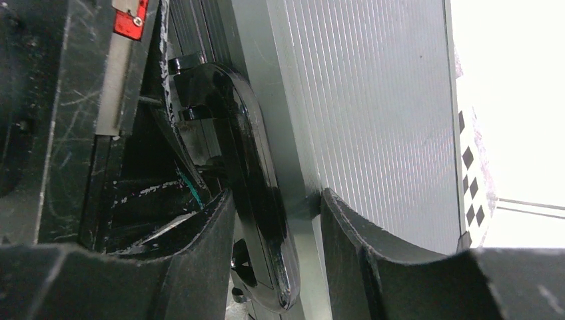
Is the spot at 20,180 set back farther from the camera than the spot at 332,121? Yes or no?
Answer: no
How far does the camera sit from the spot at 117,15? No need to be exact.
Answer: 76 mm
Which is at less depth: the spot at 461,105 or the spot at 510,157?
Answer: the spot at 461,105
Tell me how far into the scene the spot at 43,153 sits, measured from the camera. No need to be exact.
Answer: 72 mm
